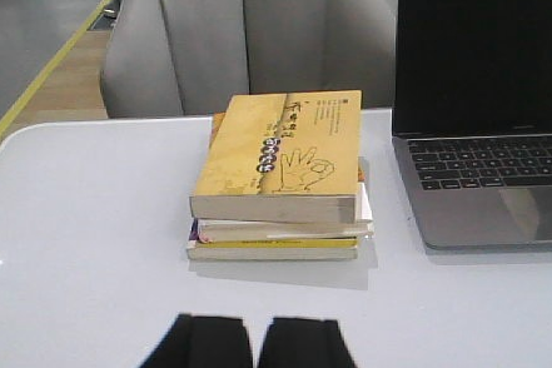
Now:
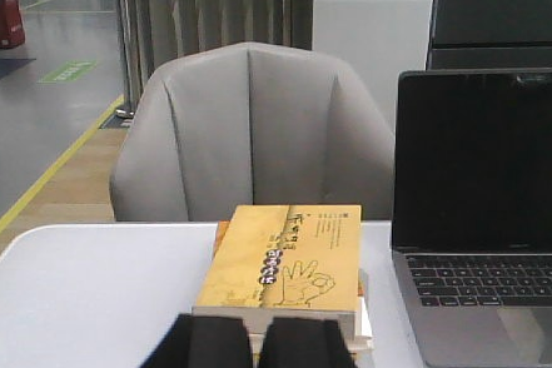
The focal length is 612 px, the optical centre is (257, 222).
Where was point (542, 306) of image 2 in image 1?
[545, 185]
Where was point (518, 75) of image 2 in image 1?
out of view
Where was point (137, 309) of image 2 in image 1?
[135, 203]
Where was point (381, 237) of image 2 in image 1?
[381, 124]
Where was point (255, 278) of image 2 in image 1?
[253, 167]
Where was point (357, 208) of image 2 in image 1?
[356, 93]
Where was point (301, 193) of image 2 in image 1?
[299, 82]
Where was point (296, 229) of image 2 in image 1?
[293, 117]
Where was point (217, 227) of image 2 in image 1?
[212, 119]
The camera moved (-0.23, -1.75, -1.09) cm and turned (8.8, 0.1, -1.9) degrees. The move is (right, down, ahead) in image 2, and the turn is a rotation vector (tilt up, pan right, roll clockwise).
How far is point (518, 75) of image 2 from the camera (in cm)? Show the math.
In image 1: out of view, so can't triangulate
Depth by eye: about 66.3 cm
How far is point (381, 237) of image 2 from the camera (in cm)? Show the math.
In image 1: (381, 124)
Lens distortion: small
Without the rotation = (381, 124) rotated by (-8.8, -0.1, 1.9) degrees = (380, 223)
Shift in y = 223 - 237 = -14 px
Pixels from centre = 223 - 222 = 1 px
Depth = (focal length * move down - pixels from centre * move ahead) / shift = (612 * (-1.75) - 1 * (-1.09)) / (-14) = (-1071 - (-1.09)) / (-14) = -1069.91 / (-14) = 76.4 cm
